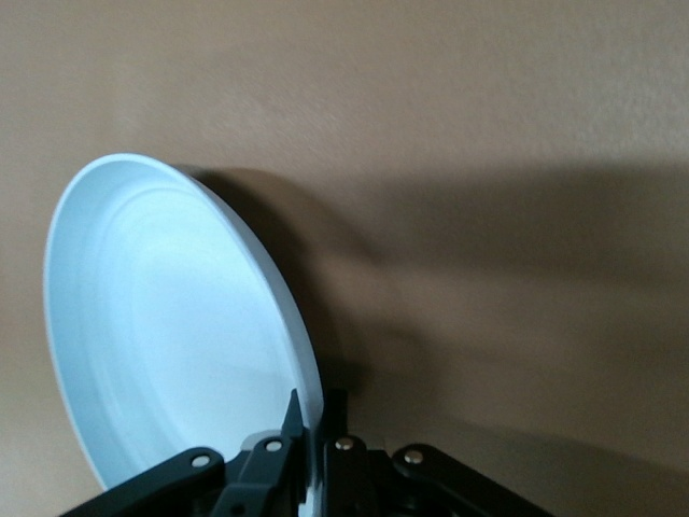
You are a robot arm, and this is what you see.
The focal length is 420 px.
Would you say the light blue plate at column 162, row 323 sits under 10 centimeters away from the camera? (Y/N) N.
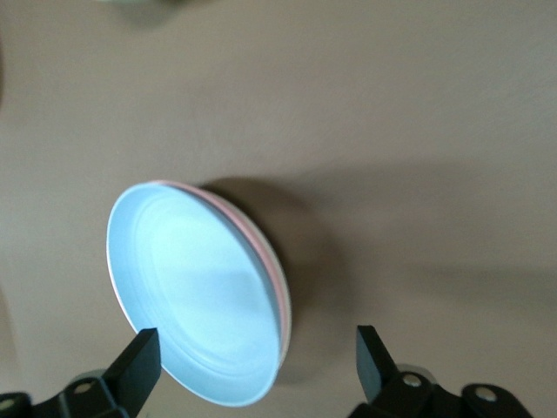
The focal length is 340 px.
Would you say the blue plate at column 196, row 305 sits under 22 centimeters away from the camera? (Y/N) N.
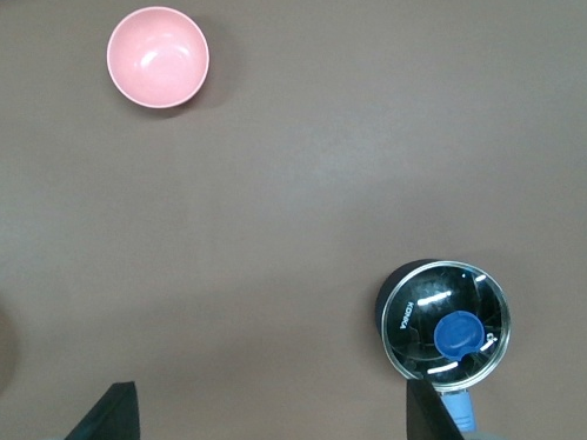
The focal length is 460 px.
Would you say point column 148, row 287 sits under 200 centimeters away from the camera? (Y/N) Y.
